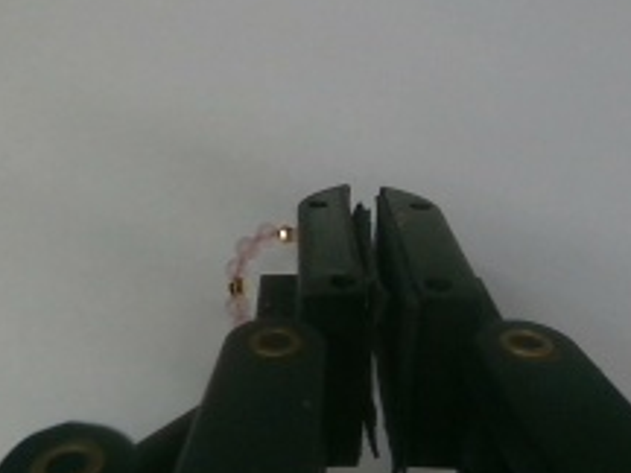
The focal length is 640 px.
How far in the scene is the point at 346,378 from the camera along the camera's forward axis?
0.081 metres

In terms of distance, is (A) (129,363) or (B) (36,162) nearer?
(A) (129,363)

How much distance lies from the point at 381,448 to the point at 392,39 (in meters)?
0.111

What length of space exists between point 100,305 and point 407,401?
0.274ft

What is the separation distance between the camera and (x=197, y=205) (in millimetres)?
151

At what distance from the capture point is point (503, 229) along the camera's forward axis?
14.8cm

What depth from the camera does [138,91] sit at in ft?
0.545

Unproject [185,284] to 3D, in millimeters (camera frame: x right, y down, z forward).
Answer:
(-29, 11, 142)

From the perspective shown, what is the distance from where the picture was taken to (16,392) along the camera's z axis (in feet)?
0.430

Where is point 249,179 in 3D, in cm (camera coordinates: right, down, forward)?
(-1.6, -1.4, 15.4)

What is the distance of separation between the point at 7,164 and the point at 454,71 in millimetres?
118

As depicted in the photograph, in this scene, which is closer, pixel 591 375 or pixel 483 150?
pixel 591 375

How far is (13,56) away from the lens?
172 millimetres

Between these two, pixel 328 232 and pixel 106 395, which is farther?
pixel 106 395

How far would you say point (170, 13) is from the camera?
179mm

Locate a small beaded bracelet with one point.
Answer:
(246,270)

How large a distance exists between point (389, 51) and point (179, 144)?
63mm

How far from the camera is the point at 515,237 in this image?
14.7cm
